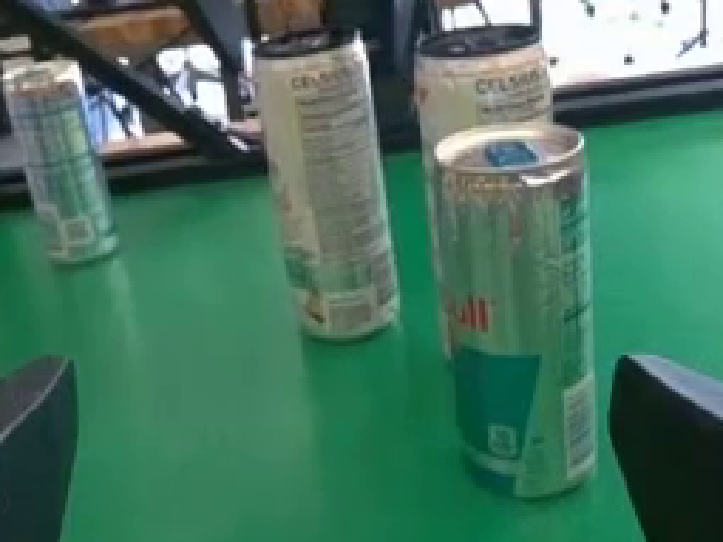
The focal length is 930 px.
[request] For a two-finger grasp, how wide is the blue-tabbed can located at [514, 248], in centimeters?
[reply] I'd put it at 5.2 cm.
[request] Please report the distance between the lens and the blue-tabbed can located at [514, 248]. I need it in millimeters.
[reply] The blue-tabbed can located at [514, 248] sits about 321 mm away.
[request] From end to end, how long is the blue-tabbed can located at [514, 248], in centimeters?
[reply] About 14.3 cm.
